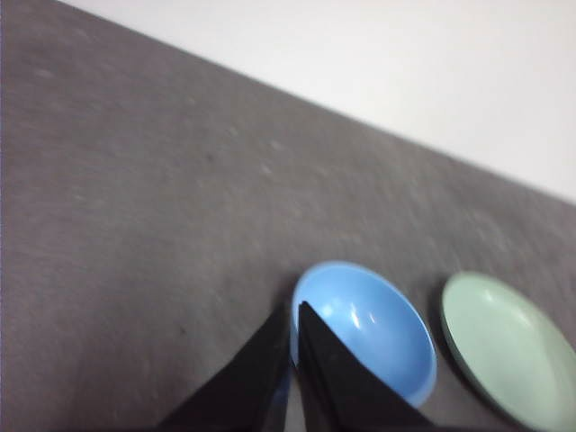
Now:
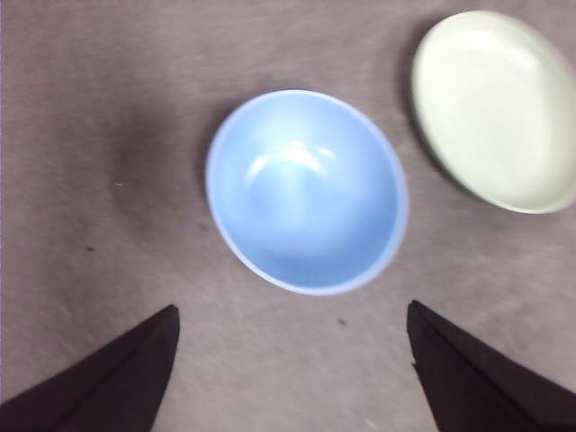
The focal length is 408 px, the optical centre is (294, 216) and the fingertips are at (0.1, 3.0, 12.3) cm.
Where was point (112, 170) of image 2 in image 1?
[219, 290]
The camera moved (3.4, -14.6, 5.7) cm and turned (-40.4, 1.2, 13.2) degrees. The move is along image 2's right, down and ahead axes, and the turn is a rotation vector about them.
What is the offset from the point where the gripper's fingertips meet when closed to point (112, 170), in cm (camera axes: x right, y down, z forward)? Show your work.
In image 1: (219, 290)
Lens distortion: small
Without the rotation = (219, 290) rotated by (40.4, -1.2, -13.2) degrees = (184, 2)
Shift in y = 2 - 170 = -168 px
Pixels from centre = 2 - 216 = -214 px
Depth = (focal length × move down - pixels from centre × move ahead) / shift = (408 × (-14.6) - (-214) × 5.7) / (-168) = (-5956.8 - (-1219.8)) / (-168) = -4737 / (-168) = 28.2 cm
Right of the camera = (x - centre x) × depth / focal length = (112 - 294) × 28.2 / 408 = -12.6 cm
Down from the camera = (y - centre y) × depth / focal length = (170 - 216) × 28.2 / 408 = -3.2 cm
From the fingertips = (right, down, depth) - fingertips = (-12.6, -3.2, 28.2) - (0.1, 3.0, 12.3) = (-12.7, -6.2, 15.9) cm
If I closed now, would that point be between the fingertips? no
